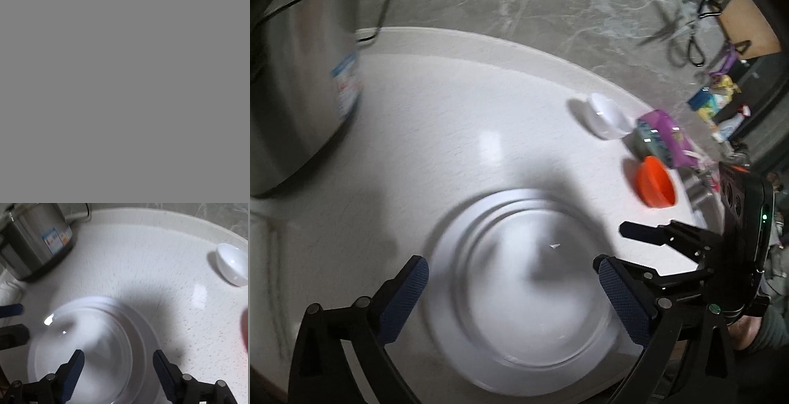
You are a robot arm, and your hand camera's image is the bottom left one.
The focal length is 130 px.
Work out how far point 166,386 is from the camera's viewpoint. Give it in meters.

0.074 meters

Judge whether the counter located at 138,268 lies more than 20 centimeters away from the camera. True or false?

true

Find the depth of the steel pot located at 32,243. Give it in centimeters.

22.0 centimeters

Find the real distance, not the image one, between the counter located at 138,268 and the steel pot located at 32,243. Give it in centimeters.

25.8 centimeters

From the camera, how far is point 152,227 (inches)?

13.6 inches

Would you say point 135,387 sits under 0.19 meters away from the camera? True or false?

true

